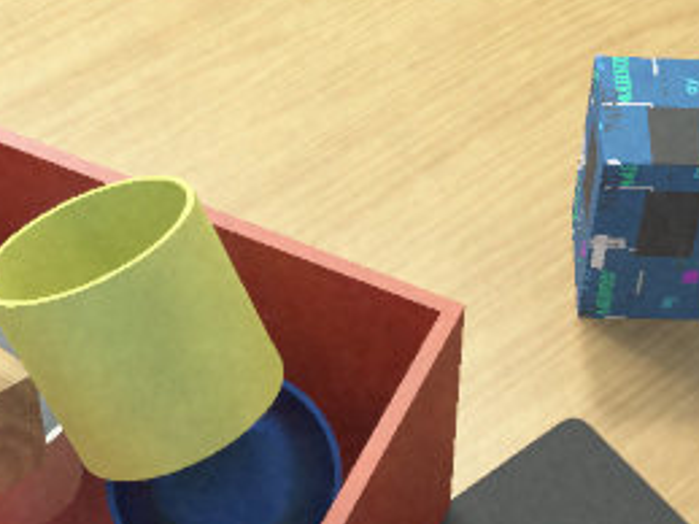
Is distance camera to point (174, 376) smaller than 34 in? yes
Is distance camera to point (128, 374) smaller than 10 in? no
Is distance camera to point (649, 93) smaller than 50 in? yes
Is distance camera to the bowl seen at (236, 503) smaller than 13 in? no
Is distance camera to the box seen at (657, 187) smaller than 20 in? no
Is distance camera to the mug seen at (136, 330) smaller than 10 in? no
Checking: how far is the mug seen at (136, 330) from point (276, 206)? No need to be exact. 13 in
